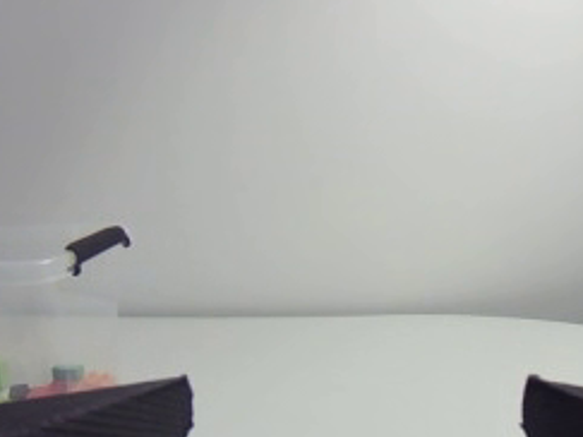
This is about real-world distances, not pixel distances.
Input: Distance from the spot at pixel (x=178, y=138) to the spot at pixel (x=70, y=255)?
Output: 16.3 inches
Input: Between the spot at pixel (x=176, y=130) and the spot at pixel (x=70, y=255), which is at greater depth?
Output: the spot at pixel (x=176, y=130)
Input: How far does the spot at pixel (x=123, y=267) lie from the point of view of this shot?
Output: 32.3 inches
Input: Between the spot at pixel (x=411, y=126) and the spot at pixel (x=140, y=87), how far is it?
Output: 15.9 inches
